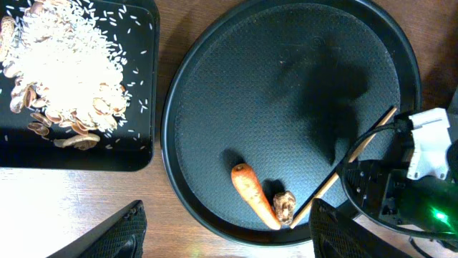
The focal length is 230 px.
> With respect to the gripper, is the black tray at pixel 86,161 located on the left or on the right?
left
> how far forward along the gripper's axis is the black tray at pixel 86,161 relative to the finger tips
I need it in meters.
0.152 m
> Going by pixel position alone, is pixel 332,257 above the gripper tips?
no
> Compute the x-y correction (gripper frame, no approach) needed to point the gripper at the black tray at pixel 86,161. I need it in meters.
0.166 m to the left; 0.079 m down
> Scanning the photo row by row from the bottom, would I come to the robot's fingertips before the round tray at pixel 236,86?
yes
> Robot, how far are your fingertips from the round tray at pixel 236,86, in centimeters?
21.4 cm
